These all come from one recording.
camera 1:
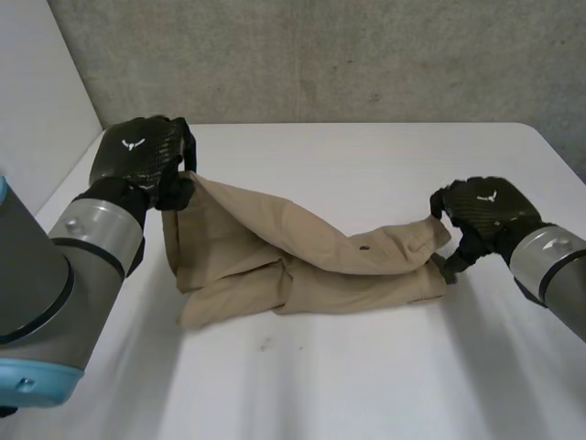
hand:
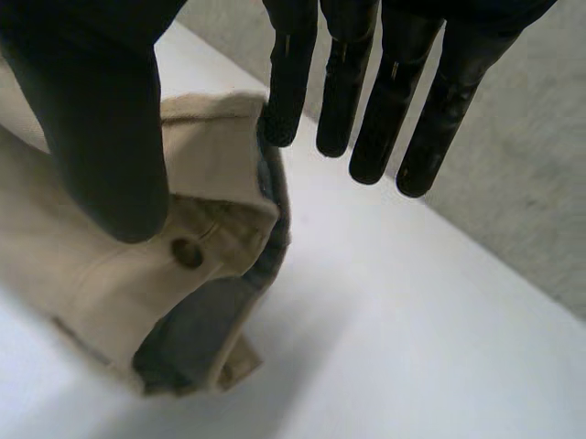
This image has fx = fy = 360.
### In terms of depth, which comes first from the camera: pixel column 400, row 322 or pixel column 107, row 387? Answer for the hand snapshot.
Pixel column 107, row 387.

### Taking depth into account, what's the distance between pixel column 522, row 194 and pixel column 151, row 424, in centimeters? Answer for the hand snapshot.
62.4 centimeters.

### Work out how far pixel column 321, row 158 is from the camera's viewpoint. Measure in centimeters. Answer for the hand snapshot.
57.1 centimeters.

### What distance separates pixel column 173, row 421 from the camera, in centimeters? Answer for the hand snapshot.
18.0 centimeters.

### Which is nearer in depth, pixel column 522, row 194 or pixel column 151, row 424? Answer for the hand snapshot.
Pixel column 151, row 424.

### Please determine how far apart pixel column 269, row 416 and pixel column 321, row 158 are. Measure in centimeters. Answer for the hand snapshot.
42.4 centimeters.

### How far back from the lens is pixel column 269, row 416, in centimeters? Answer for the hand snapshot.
20.6 centimeters.

